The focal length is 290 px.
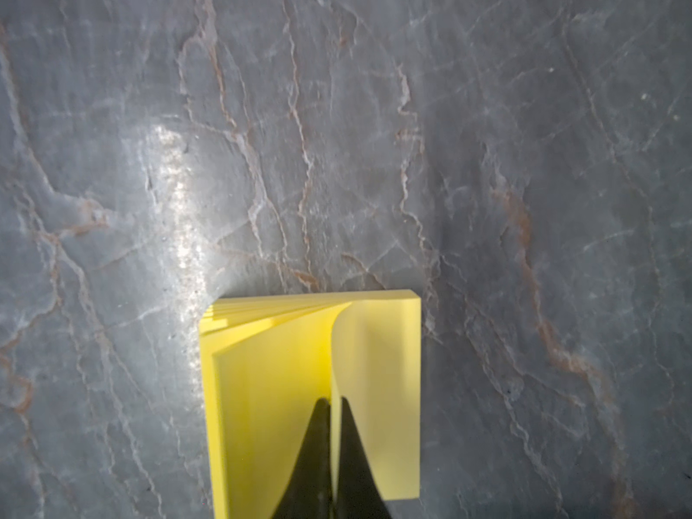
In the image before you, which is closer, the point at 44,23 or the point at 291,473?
the point at 291,473

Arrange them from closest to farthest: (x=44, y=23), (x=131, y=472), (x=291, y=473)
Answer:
(x=291, y=473) < (x=44, y=23) < (x=131, y=472)

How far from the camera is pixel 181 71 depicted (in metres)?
0.10

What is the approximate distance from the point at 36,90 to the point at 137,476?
0.473ft

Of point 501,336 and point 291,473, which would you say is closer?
point 291,473

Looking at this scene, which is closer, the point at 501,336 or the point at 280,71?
the point at 280,71

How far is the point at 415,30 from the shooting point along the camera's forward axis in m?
0.11

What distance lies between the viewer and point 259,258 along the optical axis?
111mm

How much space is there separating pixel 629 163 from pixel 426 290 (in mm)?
93

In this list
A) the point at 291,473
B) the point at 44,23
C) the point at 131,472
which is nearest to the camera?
the point at 291,473

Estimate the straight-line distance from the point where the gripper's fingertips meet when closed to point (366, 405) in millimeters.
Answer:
24

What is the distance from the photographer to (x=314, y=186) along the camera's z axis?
0.359ft

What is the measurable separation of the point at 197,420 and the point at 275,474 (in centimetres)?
3.9

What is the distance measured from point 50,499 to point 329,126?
0.18 metres

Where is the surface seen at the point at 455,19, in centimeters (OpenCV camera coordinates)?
(3.9, -8.2, 10.7)

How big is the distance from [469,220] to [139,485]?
170mm

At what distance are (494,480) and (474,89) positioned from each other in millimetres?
154

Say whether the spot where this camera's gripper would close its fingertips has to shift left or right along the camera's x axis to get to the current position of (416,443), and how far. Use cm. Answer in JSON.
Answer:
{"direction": "right", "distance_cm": 3.4}

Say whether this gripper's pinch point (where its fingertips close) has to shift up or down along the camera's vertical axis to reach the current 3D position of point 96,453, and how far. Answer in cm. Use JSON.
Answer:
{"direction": "down", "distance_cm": 2.6}

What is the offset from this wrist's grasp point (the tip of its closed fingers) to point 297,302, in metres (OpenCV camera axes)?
(-0.013, -0.034, 0.011)

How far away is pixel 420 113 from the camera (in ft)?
0.36

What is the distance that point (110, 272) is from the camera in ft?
0.35

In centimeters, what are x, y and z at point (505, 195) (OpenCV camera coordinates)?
(6.2, -2.4, 11.8)

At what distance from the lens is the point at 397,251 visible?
0.382 ft

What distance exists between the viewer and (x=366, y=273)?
117 mm

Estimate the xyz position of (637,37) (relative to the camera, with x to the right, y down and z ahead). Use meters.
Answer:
(0.110, -0.078, 0.115)

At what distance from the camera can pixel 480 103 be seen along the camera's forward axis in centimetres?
11.2
